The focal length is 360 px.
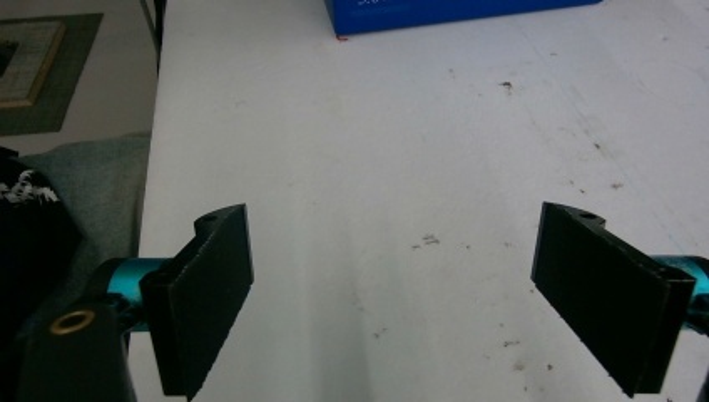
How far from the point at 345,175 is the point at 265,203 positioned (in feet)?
0.174

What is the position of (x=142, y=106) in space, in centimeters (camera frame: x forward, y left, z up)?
(119.0, 69.4, 30.9)

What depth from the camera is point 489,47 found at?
29.6 centimetres

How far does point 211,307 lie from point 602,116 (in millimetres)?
287

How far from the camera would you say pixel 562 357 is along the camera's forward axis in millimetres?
177

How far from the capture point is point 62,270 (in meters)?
0.316

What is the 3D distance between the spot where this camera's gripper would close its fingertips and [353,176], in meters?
0.122

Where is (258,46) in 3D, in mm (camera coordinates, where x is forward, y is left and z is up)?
(298, 78, 127)

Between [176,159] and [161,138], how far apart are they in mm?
24

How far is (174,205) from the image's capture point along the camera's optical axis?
22.2 cm

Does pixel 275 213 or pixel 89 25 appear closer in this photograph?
pixel 275 213

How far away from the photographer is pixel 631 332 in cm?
6.9

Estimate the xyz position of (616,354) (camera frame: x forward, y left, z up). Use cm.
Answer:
(7.3, -5.3, -3.1)

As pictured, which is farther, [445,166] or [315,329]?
[445,166]

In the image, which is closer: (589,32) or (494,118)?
(494,118)

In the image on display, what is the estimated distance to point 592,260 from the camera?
0.079 metres

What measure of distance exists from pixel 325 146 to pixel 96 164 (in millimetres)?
277

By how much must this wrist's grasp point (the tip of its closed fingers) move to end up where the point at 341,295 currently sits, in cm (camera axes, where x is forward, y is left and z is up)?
(8.1, 1.5, -4.4)

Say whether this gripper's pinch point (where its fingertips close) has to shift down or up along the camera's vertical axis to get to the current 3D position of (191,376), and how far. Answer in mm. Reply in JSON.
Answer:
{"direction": "down", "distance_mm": 27}

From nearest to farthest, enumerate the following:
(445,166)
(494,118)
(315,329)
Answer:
(315,329) < (445,166) < (494,118)

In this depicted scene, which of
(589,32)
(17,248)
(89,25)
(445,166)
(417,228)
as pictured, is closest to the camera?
(417,228)

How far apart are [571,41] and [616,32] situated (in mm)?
43

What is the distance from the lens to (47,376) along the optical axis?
0.159 feet

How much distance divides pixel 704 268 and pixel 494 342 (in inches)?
4.82

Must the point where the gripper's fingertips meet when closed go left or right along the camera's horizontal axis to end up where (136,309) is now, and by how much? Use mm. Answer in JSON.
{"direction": "left", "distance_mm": 51}

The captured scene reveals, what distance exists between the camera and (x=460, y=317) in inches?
7.36

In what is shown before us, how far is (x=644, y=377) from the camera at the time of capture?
0.067 metres
